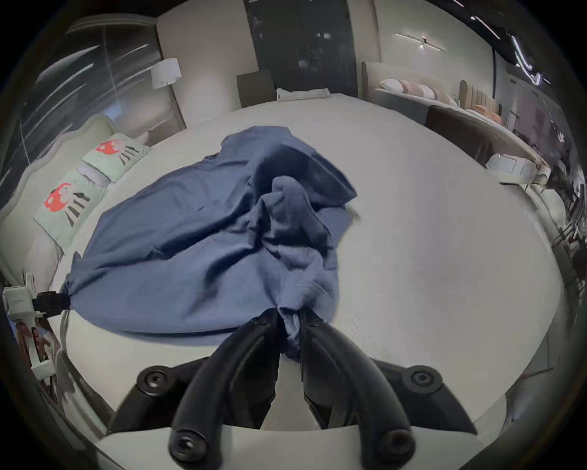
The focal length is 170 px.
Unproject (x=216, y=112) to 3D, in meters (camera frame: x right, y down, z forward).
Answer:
(-1.172, -1.868, 2.039)

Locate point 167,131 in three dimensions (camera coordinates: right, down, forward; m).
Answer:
(-1.753, -1.462, 1.716)

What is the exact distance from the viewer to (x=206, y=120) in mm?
2083

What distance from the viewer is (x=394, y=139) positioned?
0.942 feet

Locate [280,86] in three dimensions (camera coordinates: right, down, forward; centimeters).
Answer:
(-19.3, -215.8, 190.2)

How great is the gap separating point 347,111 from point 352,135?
0.946 feet

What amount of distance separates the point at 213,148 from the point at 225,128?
0.804ft

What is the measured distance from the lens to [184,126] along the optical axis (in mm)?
2015

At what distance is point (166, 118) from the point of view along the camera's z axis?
5.375 ft

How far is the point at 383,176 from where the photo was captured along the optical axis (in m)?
0.204

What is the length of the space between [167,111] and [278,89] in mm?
2127

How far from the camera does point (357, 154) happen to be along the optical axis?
0.815ft

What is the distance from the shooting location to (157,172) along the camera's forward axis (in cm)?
40.1

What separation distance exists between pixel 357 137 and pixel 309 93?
785 mm

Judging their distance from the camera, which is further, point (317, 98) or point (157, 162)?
point (317, 98)

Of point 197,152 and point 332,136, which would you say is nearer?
point 332,136

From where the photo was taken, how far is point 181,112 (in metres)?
1.880

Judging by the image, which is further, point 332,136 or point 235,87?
point 235,87

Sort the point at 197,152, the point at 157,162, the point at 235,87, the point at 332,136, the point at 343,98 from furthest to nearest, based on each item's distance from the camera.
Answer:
the point at 235,87 > the point at 343,98 > the point at 157,162 > the point at 197,152 > the point at 332,136

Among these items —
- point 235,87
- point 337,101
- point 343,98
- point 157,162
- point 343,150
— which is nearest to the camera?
point 343,150

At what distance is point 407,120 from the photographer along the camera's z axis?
40.4 centimetres

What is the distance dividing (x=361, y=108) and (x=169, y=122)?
2.614 metres

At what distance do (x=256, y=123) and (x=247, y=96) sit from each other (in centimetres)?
143.2
